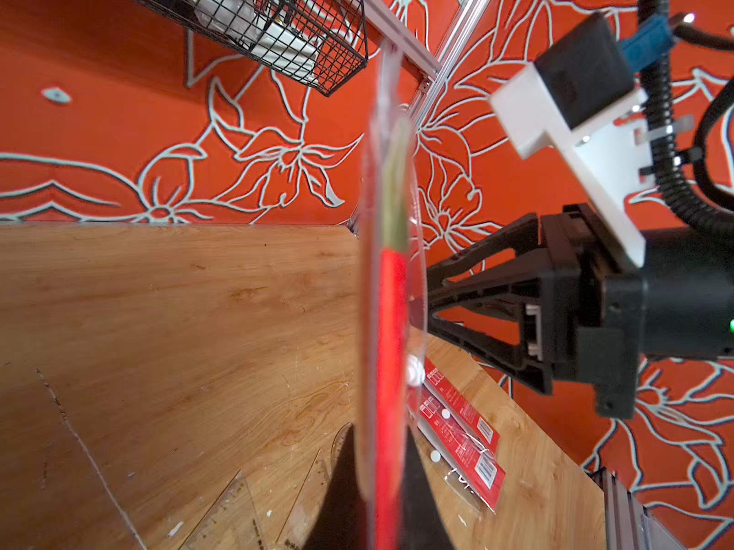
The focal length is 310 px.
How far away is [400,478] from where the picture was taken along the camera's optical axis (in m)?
0.072

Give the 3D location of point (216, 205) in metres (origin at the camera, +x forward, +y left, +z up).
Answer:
(0.536, 0.255, 0.112)

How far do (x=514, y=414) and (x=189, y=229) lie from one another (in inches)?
24.40

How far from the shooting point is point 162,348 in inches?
13.04

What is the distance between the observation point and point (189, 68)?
0.386 m

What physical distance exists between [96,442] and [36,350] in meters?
0.098

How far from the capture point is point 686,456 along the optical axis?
0.502m

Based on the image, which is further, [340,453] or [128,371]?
[128,371]

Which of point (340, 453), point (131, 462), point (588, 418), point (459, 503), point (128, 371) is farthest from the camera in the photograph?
point (588, 418)

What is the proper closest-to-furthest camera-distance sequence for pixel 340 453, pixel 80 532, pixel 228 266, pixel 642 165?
1. pixel 340 453
2. pixel 642 165
3. pixel 80 532
4. pixel 228 266

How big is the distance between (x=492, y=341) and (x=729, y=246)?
103 millimetres

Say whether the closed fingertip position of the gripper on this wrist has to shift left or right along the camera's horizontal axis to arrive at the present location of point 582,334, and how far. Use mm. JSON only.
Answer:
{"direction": "right", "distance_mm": 91}

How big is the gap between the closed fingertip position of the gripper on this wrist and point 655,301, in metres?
0.127

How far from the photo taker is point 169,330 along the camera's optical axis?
350mm

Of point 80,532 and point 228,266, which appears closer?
point 80,532

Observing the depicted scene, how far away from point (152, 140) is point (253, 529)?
0.434 meters

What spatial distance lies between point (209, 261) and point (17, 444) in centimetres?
26.2

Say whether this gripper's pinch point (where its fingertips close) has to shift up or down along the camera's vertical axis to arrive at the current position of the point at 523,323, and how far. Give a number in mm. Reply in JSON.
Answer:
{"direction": "up", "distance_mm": 24}

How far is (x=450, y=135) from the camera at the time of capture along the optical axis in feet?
2.238

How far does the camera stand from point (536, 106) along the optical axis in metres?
0.122

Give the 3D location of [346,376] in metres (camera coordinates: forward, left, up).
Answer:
(0.425, 0.026, -0.128)

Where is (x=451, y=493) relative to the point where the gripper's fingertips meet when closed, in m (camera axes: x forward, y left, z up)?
(0.274, -0.098, -0.196)

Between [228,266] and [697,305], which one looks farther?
[228,266]

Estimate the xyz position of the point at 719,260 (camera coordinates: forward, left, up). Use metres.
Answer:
(0.119, -0.143, 0.006)

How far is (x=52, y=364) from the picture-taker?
275 mm

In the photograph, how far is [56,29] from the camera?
30.0 cm

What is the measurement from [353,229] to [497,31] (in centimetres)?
51.2
